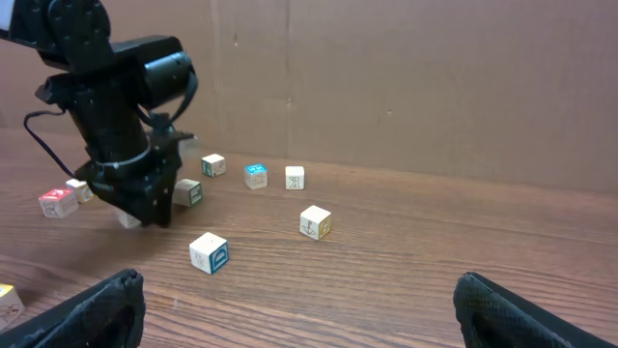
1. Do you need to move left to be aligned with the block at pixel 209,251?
yes
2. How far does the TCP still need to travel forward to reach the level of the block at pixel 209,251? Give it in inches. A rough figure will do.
8 in
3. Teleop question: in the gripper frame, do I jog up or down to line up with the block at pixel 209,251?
down
